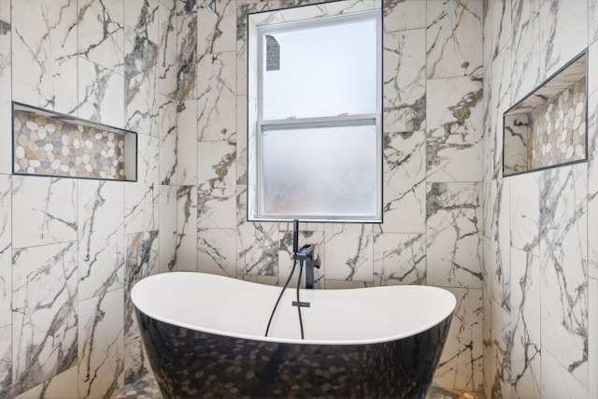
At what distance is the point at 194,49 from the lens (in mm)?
2430

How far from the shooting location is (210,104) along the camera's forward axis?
7.88 ft

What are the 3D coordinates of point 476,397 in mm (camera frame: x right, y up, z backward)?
(1036, -1153, -1923)

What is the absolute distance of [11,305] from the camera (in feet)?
4.69

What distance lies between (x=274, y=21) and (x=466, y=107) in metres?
1.46

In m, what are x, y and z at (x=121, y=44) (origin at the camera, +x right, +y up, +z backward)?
(-1.08, 0.94, -2.00)

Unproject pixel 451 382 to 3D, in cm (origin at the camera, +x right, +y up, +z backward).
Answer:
(93, -111, -201)

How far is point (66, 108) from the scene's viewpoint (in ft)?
5.46

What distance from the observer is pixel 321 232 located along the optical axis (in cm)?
217

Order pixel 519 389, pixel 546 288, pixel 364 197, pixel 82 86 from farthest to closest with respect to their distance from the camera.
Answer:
pixel 364 197 > pixel 82 86 > pixel 519 389 > pixel 546 288

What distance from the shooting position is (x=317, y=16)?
2332mm

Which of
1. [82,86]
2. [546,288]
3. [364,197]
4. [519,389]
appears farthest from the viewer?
[364,197]

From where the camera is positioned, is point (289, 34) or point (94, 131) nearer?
point (94, 131)

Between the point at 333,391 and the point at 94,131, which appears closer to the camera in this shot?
the point at 333,391

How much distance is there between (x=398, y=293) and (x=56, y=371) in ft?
5.87

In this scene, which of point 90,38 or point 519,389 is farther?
point 90,38

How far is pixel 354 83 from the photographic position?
234 centimetres

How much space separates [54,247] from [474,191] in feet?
7.50

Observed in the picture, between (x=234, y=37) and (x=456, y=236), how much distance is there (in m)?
2.00

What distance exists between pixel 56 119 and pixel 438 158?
6.95 ft

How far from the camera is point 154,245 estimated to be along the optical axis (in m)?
2.27

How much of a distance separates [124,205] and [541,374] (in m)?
2.21

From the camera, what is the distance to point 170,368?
4.49 feet
